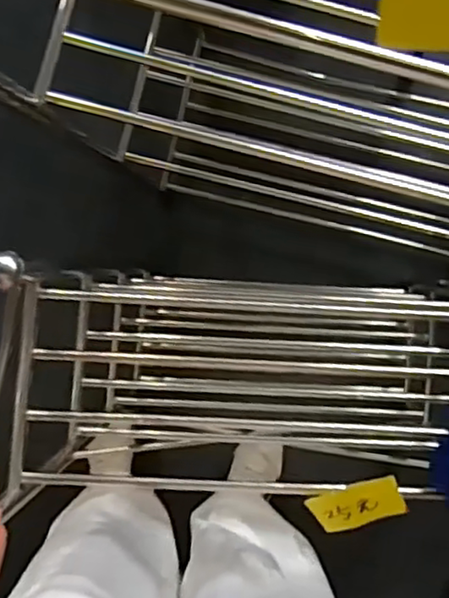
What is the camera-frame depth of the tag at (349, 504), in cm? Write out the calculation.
Edge pixels: (314, 517), (401, 494)
Physical size across the line of sight ≈ 9.1 cm
Size in the image = √((401 - 314)² + (517 - 494)²) = 90 px
Focal length ≈ 630 px
Depth = focal length · physical size / size in the image = 630 · 9.1 / 90 = 63.7 cm
